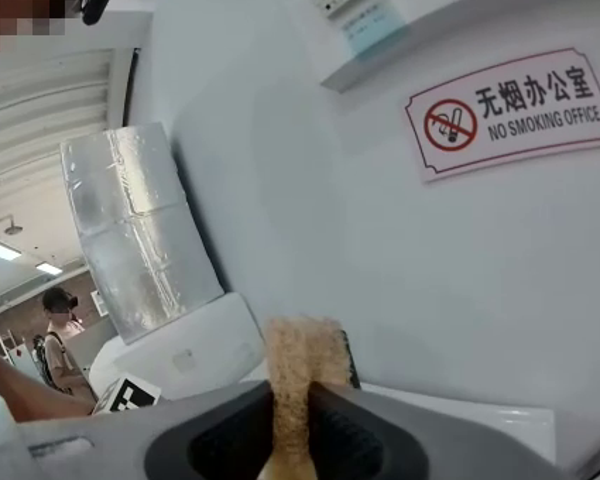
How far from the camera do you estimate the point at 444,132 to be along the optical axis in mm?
231

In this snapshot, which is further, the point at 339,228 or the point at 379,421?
the point at 339,228

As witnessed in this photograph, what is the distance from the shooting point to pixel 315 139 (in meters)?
0.360

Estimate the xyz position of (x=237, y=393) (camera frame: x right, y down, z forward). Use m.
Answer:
(-0.028, 0.069, 0.079)

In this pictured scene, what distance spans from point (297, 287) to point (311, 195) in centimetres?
21.5

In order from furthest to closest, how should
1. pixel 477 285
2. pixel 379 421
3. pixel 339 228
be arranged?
1. pixel 339 228
2. pixel 477 285
3. pixel 379 421

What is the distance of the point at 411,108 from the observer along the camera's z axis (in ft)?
0.819

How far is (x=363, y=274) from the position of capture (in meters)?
0.361

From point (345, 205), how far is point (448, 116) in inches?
7.76

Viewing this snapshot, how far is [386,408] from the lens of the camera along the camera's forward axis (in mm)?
61

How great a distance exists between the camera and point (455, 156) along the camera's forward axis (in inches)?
9.03

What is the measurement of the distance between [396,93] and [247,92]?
31.6 cm

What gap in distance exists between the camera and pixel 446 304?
27.1 cm

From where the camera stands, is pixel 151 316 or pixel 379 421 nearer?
pixel 379 421

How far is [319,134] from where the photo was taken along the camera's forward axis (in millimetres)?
351

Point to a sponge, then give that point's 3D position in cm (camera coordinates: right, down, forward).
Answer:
(295, 377), at (-0.2, 6.8, 9.2)

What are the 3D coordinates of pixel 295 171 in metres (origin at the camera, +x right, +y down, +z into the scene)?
(-0.008, -0.131, 0.404)

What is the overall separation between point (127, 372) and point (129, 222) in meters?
0.432
